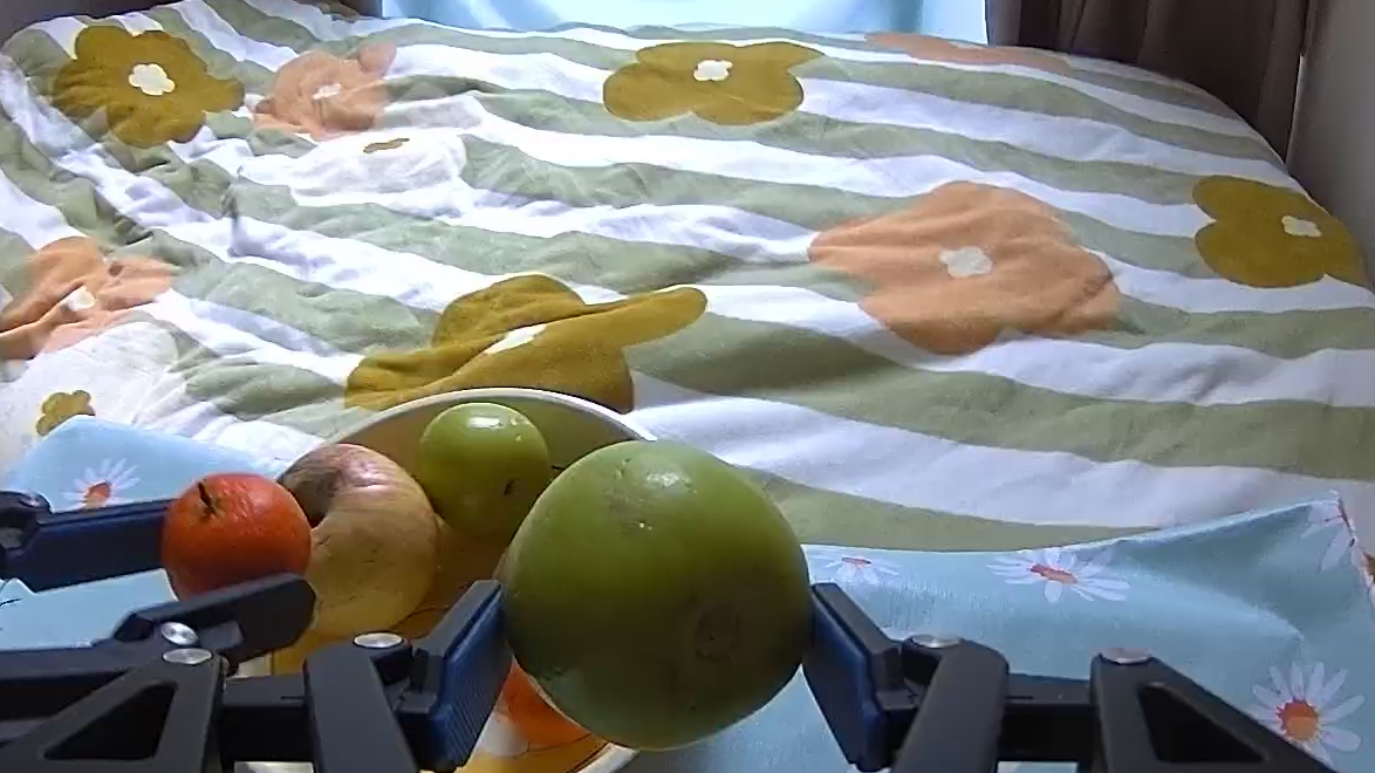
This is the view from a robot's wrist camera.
1. Looking at the bowl near x=519, y=770, would the green apple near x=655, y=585 have to come closer to the camera or go farther from it to end up there?
a: farther
b: closer
a
2. Which way does the green apple have to go in the picture to reach the bowl near x=519, y=770? Up or down?
a: down
b: up
a
3. Is the green apple too broad to fit between fingers with a 80mm opening?
a: No
b: Yes
a
